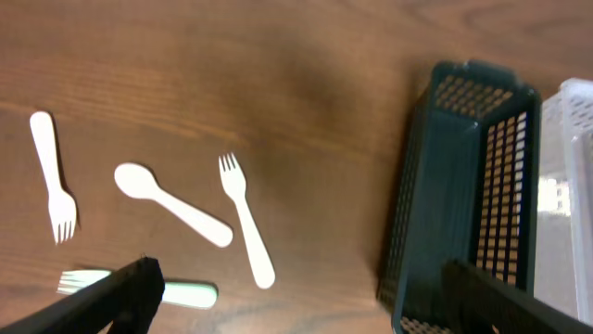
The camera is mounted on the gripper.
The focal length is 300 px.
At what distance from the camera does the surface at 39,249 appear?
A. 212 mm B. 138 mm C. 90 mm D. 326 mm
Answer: D
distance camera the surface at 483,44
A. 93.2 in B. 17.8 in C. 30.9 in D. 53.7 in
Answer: B
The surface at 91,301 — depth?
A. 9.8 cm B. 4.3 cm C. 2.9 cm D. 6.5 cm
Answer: D
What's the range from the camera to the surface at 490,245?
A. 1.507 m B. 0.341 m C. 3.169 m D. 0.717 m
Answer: B
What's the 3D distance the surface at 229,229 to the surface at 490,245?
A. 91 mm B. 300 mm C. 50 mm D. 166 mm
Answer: B
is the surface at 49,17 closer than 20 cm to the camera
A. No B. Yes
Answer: A
